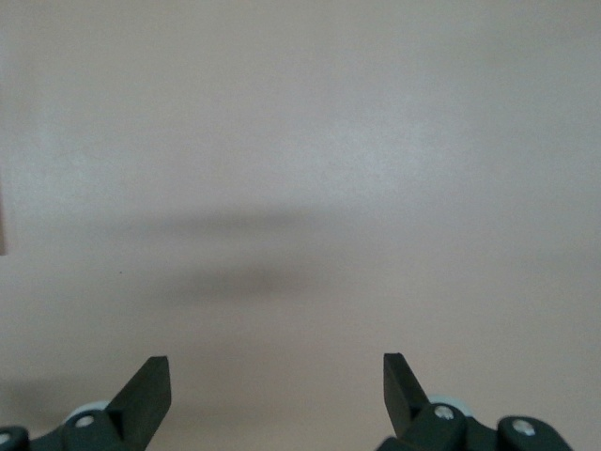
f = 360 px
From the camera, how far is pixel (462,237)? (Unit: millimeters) Roughly 533 mm.
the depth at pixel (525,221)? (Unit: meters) Roughly 0.528 m.
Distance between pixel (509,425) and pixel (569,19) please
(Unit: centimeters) Roughly 60.8 cm.
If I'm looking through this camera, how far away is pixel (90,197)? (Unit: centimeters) Roughly 54.3 cm.
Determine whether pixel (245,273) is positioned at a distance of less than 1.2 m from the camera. Yep.
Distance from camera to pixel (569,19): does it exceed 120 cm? Nope.
